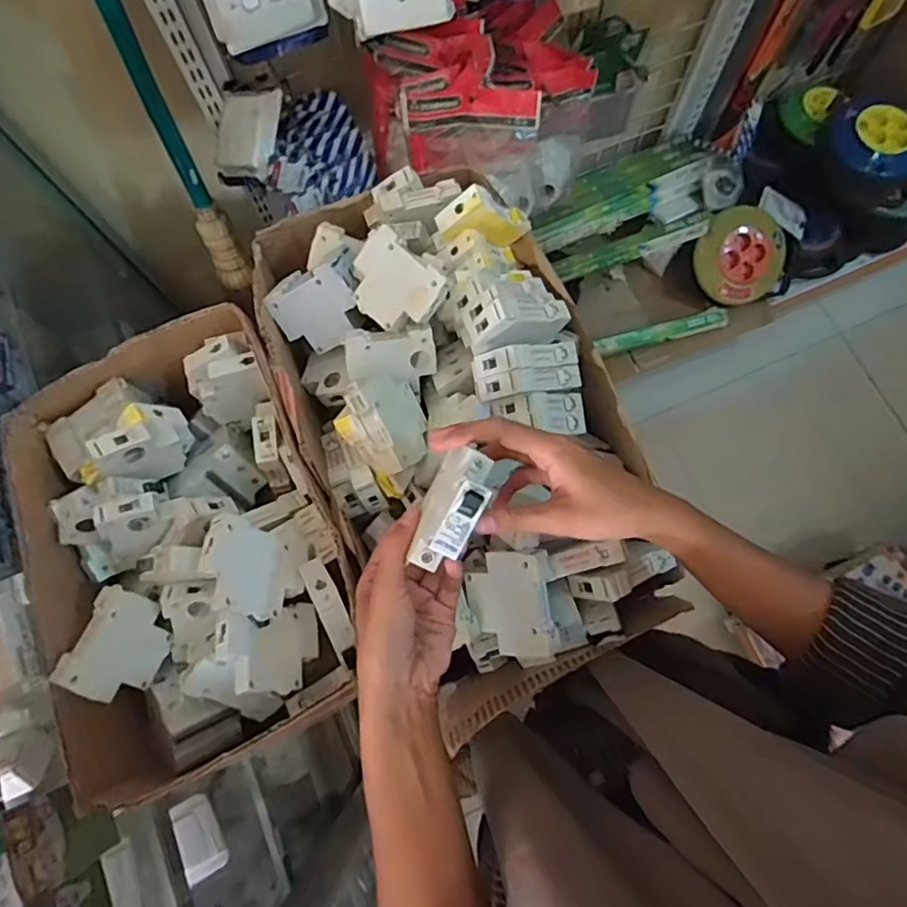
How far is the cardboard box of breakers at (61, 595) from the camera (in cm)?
48.1
